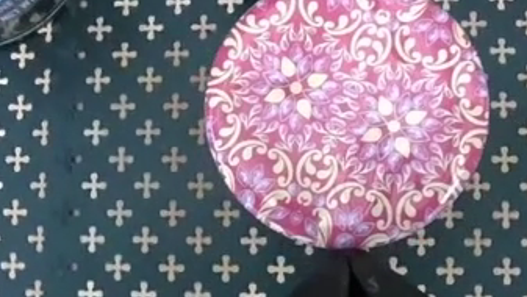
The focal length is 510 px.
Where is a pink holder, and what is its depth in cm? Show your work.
Pixel: (347, 108)
Edge pixels: (205, 109), (488, 109)
Apparent size = 488 - 205 = 283 px
Actual size ≈ 6.3 cm
Distance from the camera = focal length * actual size / apparent size = 510 * 6.3 / 283 = 11.4 cm
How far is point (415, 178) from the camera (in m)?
0.11
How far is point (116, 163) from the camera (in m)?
0.15
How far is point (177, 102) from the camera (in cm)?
15.3
